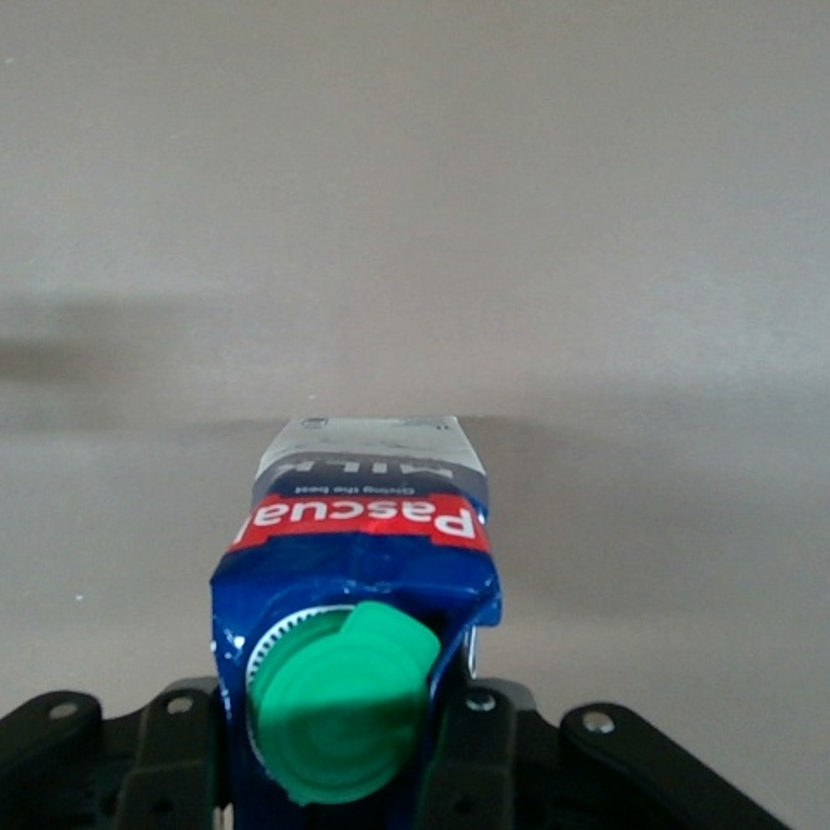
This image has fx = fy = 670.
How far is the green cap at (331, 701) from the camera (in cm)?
11.1
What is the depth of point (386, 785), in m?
0.12
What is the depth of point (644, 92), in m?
0.37
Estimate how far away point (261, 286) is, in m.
0.37
